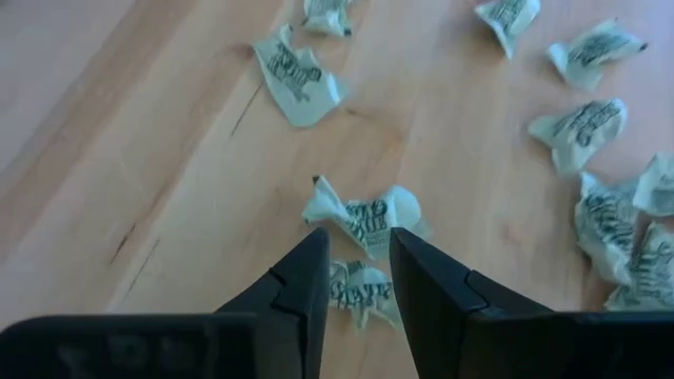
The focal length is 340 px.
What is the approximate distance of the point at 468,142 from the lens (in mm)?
166

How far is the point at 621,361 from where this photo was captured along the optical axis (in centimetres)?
3.7

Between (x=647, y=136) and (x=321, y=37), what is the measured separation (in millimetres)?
177

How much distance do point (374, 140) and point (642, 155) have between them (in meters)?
0.14

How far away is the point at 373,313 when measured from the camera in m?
0.13

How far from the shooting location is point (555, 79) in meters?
0.19

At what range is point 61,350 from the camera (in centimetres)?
3.4

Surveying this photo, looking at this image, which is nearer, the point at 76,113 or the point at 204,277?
the point at 204,277

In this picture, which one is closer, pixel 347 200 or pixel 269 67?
pixel 347 200

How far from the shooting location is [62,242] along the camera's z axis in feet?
0.44

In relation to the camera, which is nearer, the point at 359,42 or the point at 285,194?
the point at 285,194

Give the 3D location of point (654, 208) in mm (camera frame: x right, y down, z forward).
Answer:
(136, 9, 144)

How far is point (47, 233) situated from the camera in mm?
136

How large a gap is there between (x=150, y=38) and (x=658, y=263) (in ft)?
0.84

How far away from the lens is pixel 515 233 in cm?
14.9

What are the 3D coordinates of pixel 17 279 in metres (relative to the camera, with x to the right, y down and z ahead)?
(-0.120, 0.035, 0.129)

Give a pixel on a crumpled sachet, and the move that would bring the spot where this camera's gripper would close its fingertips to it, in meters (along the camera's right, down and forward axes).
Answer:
(363, 215), offset (0.001, -0.007, 0.033)

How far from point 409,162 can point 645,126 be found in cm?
13.0
